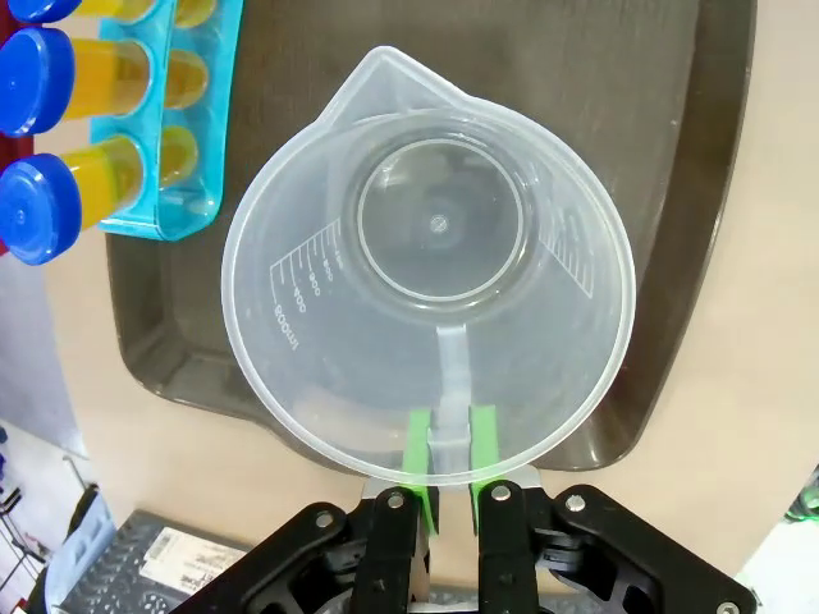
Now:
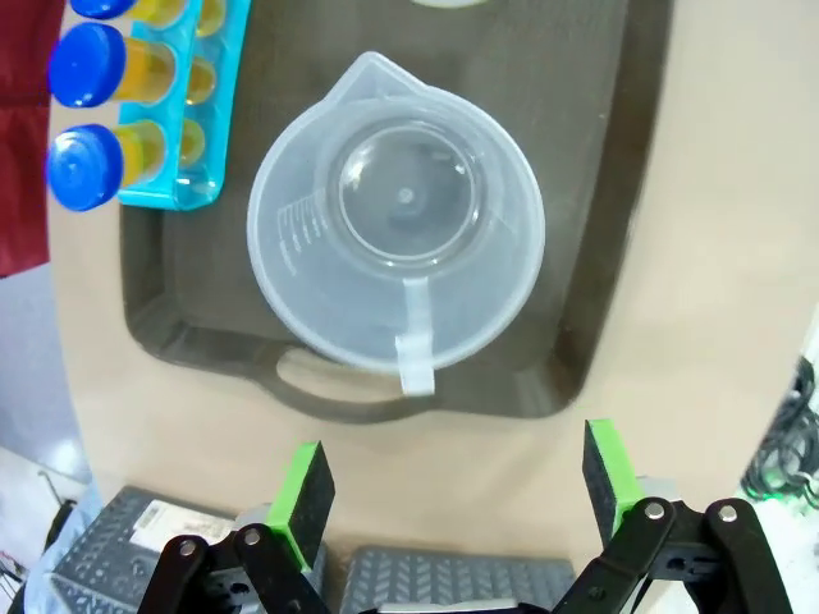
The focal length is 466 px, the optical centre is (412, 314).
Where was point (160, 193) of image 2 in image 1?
[143, 222]
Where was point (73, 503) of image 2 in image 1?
[97, 488]
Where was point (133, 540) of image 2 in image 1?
[144, 573]
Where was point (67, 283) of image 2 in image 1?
[62, 305]
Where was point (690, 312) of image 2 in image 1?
[755, 346]
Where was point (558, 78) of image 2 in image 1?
[625, 75]
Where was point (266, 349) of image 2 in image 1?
hidden
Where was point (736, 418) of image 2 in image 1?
[788, 453]
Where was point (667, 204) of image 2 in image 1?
[741, 226]
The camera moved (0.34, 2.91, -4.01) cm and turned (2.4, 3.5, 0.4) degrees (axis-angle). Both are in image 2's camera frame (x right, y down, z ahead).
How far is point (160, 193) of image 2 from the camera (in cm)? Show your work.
Same point in image 1: (143, 222)
Lens distortion: too large to triangulate
Estimated depth ≈ 19.7 cm
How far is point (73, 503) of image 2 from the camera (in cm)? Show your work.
Same point in image 1: (97, 488)
Lens distortion: too large to triangulate
Estimated depth ≈ 164.3 cm
